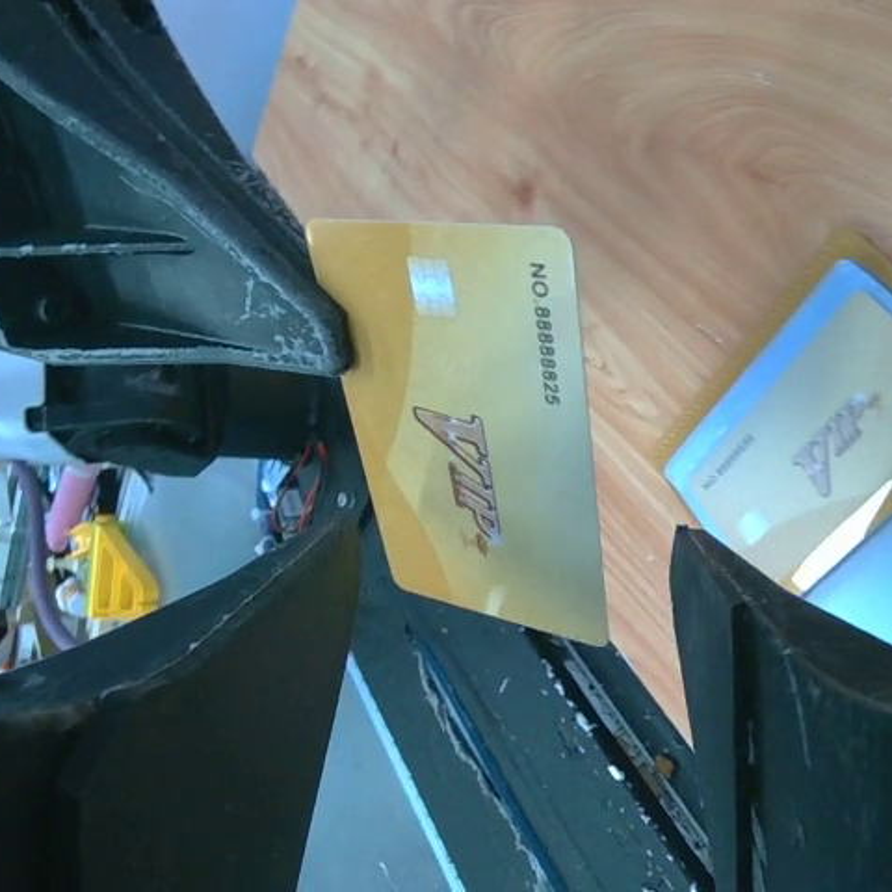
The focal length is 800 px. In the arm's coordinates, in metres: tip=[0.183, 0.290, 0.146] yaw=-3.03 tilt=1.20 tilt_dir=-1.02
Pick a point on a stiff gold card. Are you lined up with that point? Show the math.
Stiff gold card: pixel (478, 430)
Where the gripper would land if lowered vertically: (533, 537)
Offset right in the picture: about 0.000 m
Offset up in the picture: about 0.019 m
Picture right, in the arm's axes = (cos(yaw), sin(yaw)) = (cos(-3.03), sin(-3.03)) = (-0.994, -0.111)
Picture up, in the arm's axes = (-sin(yaw), cos(yaw)) = (0.111, -0.994)
Move = offset right * picture right + offset up * picture up = 0.000 * (-0.994, -0.111) + 0.019 * (0.111, -0.994) = (0.002, -0.019) m
Target = tip + move = (0.183, 0.290) + (0.002, -0.019) = (0.185, 0.271) m
Distance to move = sqrt(0.002^2 + (-0.019)^2) = 0.019 m
Lined up (within 0.02 m)? 0.019 < 0.02, so yes
